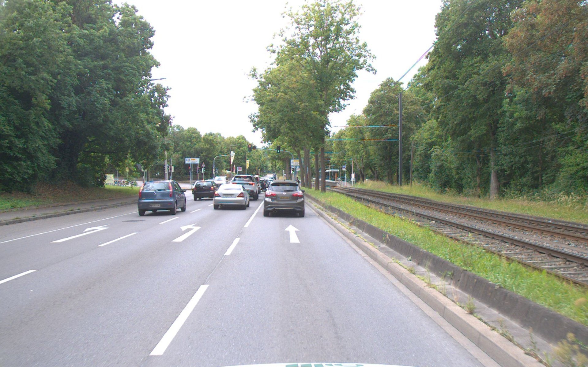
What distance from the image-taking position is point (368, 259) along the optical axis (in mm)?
9993

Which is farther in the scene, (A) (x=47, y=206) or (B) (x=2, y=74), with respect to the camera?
(A) (x=47, y=206)

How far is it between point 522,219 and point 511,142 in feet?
39.1

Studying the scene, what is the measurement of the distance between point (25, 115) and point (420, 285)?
24368 millimetres

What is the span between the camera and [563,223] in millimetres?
18841

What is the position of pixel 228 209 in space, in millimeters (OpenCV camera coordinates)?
(-3737, 1467, 26182)

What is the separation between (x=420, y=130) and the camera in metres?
57.4

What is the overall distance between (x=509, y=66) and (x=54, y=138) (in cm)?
2509

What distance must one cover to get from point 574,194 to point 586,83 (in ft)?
24.8

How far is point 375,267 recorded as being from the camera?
29.6 feet

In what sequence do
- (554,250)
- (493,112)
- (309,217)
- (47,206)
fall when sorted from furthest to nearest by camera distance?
(493,112)
(47,206)
(309,217)
(554,250)

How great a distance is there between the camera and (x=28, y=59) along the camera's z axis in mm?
22751

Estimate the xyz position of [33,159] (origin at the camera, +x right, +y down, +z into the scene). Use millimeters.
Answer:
(-14477, -1092, 27025)

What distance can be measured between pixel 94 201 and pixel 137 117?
270 inches

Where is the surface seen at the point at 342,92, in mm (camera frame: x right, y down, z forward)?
(3957, -7587, 44446)

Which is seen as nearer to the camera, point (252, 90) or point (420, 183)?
point (252, 90)

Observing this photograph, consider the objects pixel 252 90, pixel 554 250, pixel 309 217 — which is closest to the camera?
pixel 554 250

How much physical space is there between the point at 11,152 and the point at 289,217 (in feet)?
48.1

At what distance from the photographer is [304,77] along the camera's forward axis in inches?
1736

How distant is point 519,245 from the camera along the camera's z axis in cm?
1328

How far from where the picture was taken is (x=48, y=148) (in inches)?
1282

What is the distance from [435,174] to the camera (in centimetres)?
4963

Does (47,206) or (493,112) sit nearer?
(47,206)
